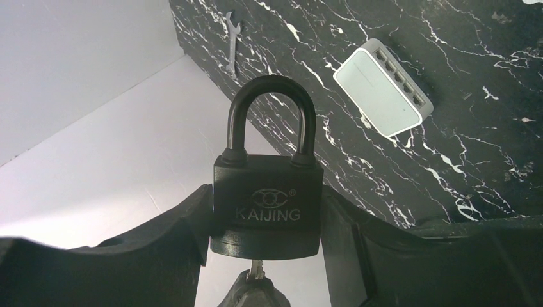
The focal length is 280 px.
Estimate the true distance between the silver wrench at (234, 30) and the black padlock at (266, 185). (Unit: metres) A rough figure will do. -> About 0.44 metres
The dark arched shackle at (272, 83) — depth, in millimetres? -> About 121 millimetres
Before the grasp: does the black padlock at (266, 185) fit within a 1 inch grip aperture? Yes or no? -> No
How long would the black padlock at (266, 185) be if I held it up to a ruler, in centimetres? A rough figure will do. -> About 9 centimetres
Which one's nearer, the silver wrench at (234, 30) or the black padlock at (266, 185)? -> The black padlock
